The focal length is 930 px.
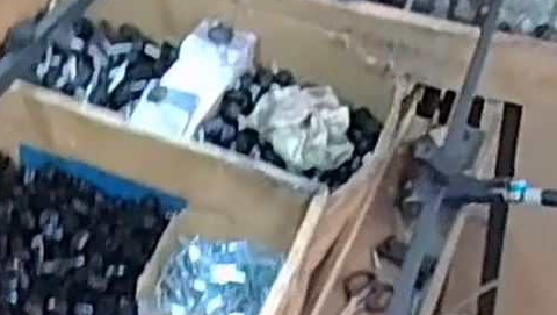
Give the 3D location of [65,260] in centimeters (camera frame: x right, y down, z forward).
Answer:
(-24.1, 11.7, 103.1)

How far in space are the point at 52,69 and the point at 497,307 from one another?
1229mm

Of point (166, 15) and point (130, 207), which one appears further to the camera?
point (166, 15)

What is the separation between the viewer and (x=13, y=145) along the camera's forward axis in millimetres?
1104

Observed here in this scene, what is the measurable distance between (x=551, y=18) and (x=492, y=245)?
54.1cm

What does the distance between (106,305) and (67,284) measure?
0.197 feet

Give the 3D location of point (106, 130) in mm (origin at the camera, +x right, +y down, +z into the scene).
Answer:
(-199, -31, 1060)

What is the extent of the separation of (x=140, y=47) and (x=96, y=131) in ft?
1.042

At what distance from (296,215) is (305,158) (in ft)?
0.634

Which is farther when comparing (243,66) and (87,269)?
(243,66)

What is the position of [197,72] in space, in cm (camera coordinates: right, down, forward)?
(-10.9, -11.5, 125.5)

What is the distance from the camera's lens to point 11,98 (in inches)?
42.33

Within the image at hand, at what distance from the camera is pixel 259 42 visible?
1.339 m

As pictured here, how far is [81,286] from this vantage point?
3.300 feet

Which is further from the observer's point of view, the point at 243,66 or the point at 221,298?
the point at 243,66

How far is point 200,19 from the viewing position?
1.356m

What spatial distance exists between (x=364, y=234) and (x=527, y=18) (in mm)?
390

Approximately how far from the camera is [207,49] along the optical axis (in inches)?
50.21

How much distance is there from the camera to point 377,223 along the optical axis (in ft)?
4.185

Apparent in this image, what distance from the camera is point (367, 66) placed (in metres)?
1.282
